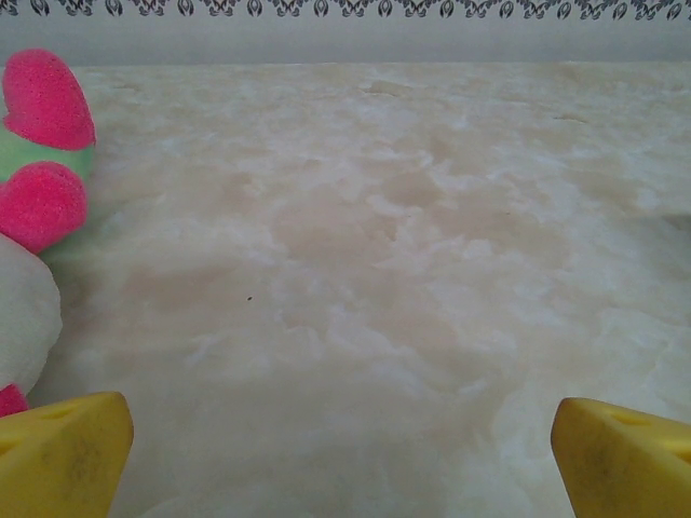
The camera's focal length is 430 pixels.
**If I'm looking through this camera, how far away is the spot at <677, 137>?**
332 millimeters or so.

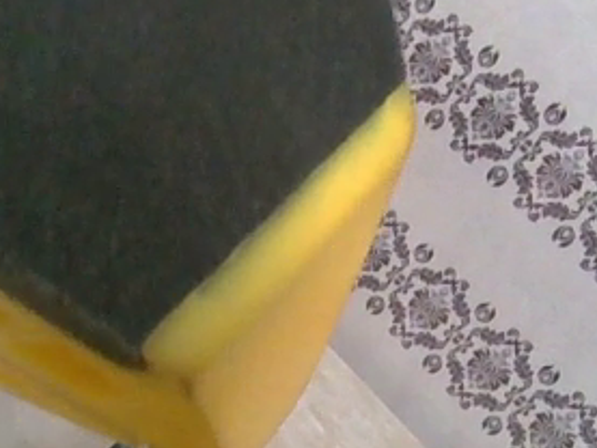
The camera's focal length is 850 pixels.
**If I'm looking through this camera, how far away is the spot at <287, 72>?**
62 millimeters or so.

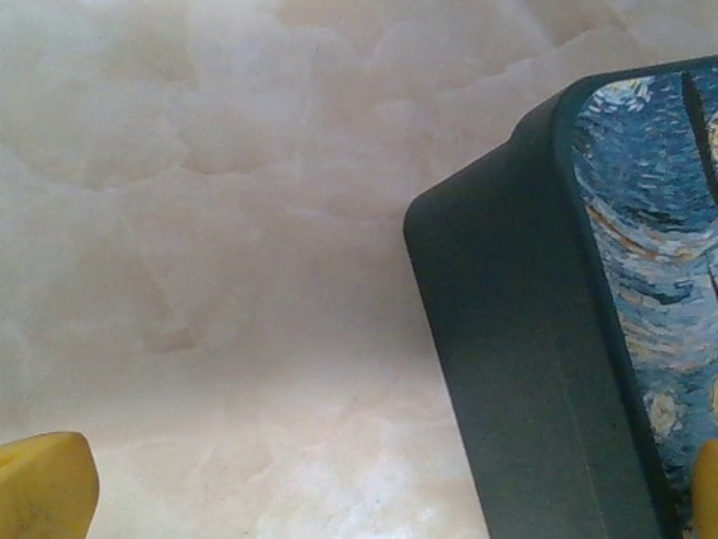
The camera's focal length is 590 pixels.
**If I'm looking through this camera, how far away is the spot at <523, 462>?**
129 millimeters or so.

